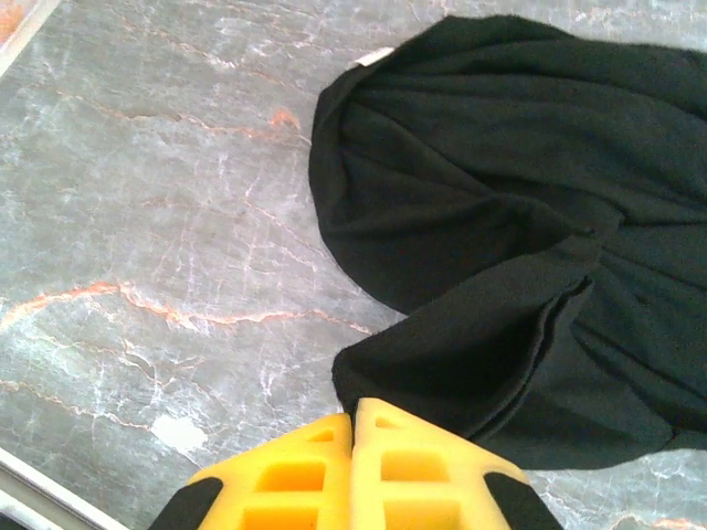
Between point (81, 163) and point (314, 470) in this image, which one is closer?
point (314, 470)

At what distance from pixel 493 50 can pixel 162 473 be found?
0.343 metres

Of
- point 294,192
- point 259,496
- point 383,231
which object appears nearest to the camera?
point 259,496

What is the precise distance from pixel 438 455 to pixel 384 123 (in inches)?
9.41

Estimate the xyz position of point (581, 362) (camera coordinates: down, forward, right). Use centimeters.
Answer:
(5.9, 26.4, 14.3)

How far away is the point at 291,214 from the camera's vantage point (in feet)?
0.940

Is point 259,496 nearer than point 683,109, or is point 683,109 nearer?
point 259,496

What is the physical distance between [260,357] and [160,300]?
73 mm

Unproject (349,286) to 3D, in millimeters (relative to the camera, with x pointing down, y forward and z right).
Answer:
(13, 284, 1)

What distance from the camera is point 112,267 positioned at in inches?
10.91

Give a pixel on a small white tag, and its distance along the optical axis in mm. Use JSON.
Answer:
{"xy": [373, 56], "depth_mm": 288}

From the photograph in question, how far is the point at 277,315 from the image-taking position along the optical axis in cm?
28.0

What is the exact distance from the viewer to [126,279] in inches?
10.90

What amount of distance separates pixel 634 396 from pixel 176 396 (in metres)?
0.283

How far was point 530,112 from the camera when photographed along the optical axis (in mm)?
272

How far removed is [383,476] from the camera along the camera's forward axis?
7.1 centimetres

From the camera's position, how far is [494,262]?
0.857ft

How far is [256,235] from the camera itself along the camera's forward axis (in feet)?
0.932
